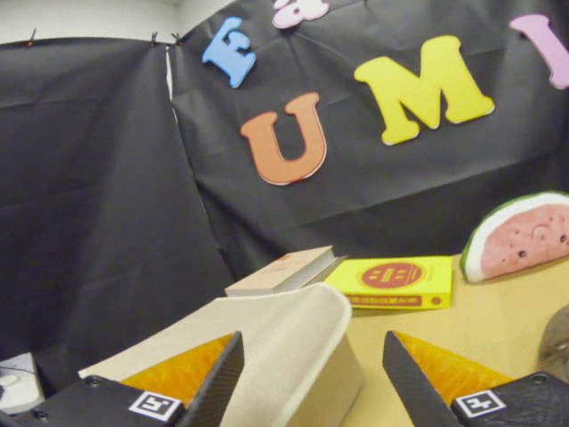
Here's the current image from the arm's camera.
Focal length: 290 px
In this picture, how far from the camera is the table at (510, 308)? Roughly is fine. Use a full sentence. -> The table at (510, 308) has a depth from the camera of 0.33 m.
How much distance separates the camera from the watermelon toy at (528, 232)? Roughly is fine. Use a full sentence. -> In camera coordinates, the watermelon toy at (528, 232) has a depth of 0.38 m.
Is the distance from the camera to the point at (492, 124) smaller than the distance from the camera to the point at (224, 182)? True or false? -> true
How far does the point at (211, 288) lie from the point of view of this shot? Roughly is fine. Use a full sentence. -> The z-distance from the camera to the point at (211, 288) is 1.13 m.
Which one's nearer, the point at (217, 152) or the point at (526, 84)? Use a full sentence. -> Checking the point at (217, 152) against the point at (526, 84), the one with less depth is the point at (526, 84).
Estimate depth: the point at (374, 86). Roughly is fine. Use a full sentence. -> Seen from the camera, the point at (374, 86) lies at a depth of 0.76 m.
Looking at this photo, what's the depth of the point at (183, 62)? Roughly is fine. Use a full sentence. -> The distance between the lens and the point at (183, 62) is 1.13 m.
